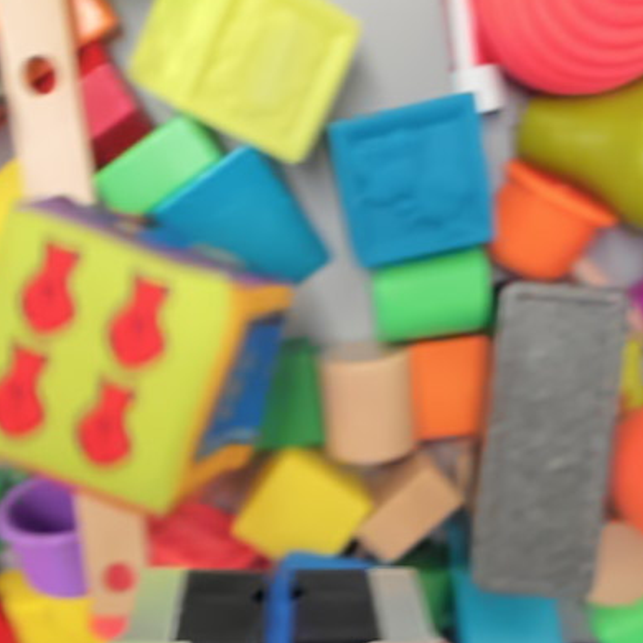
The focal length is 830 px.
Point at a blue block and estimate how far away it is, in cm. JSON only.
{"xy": [409, 162], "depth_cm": 31.2}
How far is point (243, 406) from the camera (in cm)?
28.6
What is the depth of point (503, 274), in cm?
37.3
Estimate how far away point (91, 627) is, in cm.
37.3
